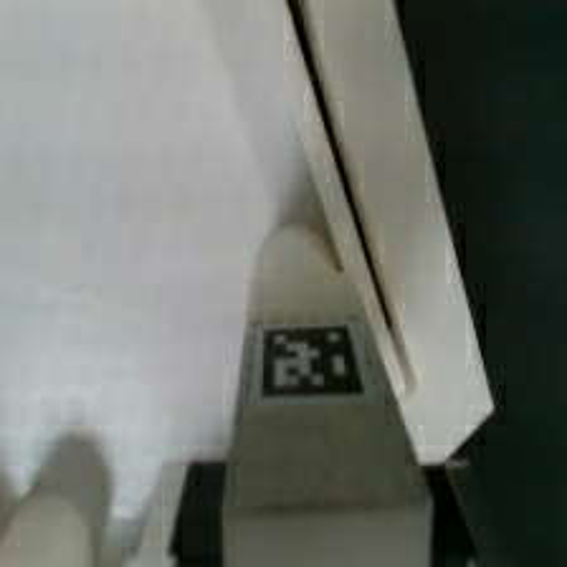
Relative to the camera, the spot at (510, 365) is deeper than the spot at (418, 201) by 4.4 cm.
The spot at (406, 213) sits 12.1 cm from the camera.
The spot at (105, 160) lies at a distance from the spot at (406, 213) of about 10.2 cm.
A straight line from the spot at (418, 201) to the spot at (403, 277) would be 1.4 cm long.
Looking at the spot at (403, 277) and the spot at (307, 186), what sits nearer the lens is the spot at (403, 277).
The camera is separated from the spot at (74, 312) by 14.8 cm.
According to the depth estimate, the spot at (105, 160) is 14.0 cm from the camera.
